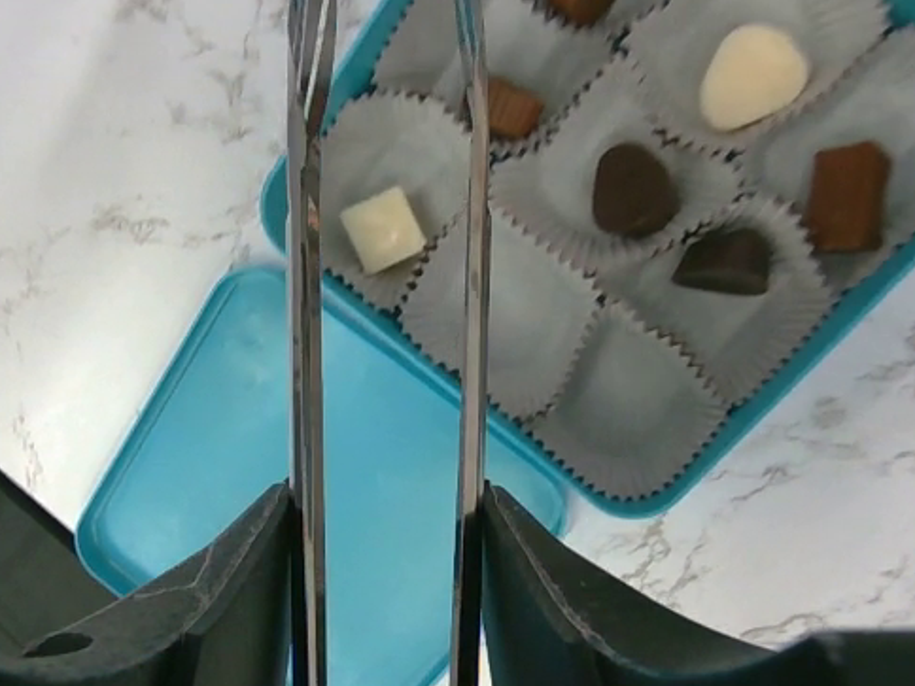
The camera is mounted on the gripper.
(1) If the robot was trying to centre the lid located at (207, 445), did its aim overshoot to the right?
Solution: Yes
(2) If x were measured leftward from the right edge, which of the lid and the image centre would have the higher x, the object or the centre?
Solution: The object
